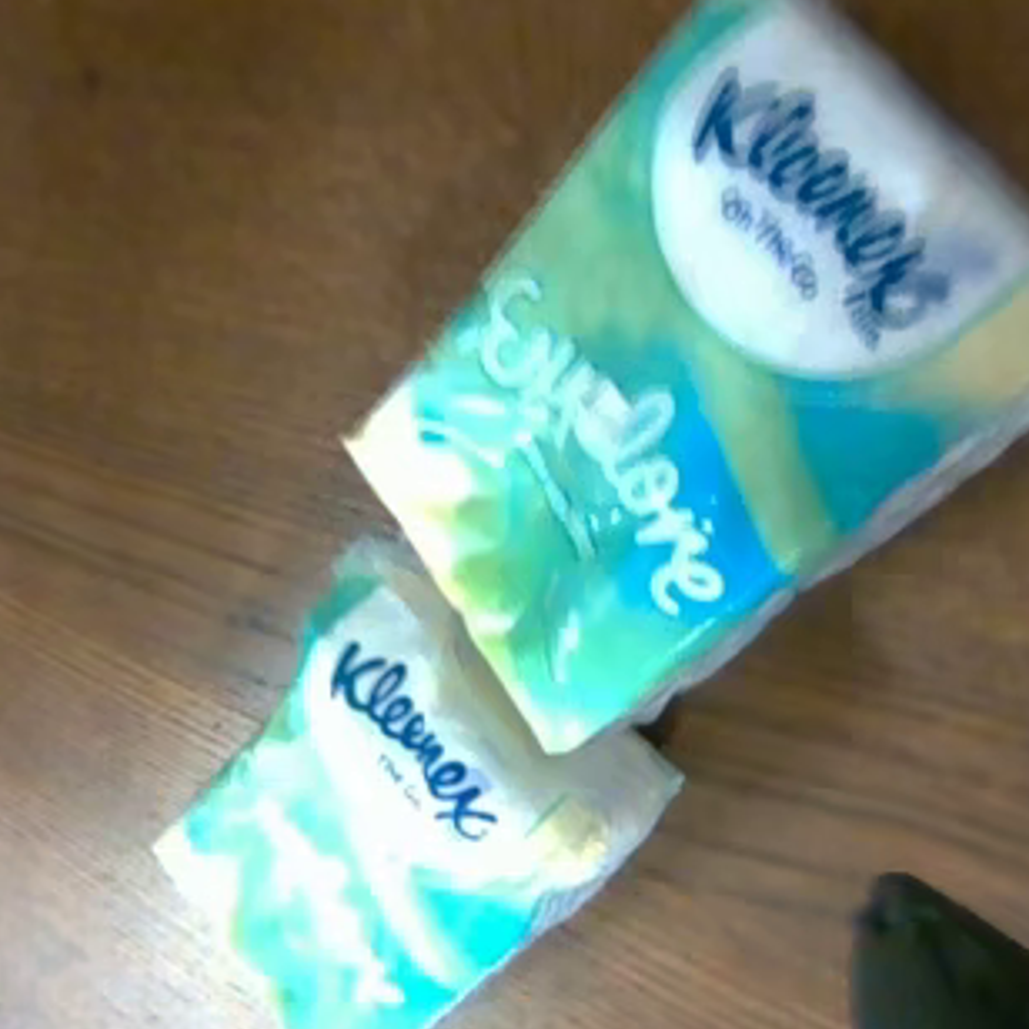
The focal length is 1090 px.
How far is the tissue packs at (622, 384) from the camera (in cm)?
12.0
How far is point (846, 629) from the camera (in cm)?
13.7
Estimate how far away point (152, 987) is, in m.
0.229
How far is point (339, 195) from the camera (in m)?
0.174
